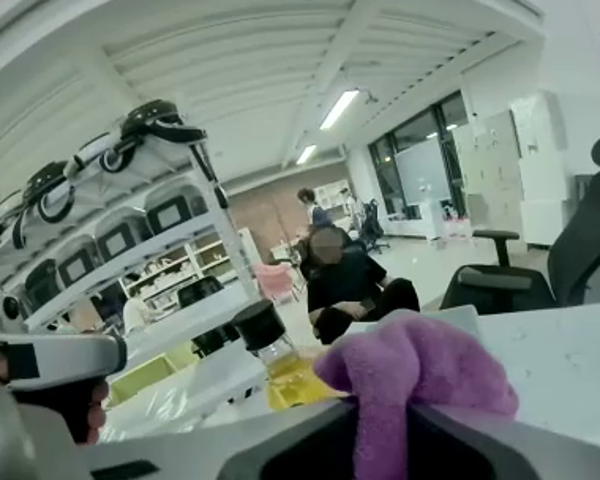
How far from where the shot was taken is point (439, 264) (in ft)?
9.305

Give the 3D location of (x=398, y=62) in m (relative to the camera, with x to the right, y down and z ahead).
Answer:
(1.093, -2.413, 2.701)

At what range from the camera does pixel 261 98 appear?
304.5 centimetres

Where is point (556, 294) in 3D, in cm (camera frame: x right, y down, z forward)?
(102.4, 18.5, 58.3)

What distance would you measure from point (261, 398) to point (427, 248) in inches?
135.17

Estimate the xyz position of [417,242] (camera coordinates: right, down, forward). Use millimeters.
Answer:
(2293, -7, 4347)

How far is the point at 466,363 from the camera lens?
8.0cm

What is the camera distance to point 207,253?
6.133 m

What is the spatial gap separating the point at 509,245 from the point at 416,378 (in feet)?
10.583

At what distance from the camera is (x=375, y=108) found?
428.5cm

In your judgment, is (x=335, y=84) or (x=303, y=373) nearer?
(x=303, y=373)

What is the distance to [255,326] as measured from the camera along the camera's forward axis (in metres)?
0.167

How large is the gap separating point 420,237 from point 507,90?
3.201 meters

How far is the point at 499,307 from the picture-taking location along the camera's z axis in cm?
57.0

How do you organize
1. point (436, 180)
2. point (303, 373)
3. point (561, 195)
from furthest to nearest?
point (436, 180) > point (561, 195) > point (303, 373)

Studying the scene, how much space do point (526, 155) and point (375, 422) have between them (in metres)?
2.971

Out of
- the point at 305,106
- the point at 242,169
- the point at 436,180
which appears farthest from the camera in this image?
the point at 242,169

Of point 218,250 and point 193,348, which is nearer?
point 193,348

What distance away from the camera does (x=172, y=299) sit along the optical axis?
589.2cm

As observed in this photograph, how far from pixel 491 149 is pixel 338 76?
6.963 ft

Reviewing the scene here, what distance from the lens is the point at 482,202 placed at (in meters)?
2.466

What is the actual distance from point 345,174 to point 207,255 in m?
3.841

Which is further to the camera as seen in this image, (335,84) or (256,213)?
(256,213)
